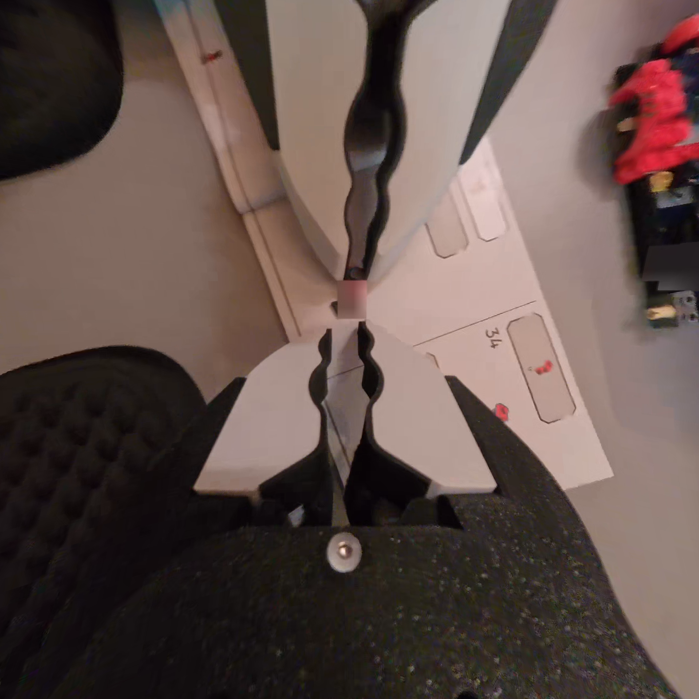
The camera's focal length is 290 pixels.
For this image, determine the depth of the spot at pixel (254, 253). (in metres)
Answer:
0.151 m
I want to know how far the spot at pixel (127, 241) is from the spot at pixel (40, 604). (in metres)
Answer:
0.179 m
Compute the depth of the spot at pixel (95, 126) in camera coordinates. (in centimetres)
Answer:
14.7 cm
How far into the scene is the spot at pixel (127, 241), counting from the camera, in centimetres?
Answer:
15.3 cm
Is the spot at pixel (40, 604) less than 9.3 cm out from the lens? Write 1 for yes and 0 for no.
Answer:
0
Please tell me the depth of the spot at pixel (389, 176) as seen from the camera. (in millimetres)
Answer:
102 mm
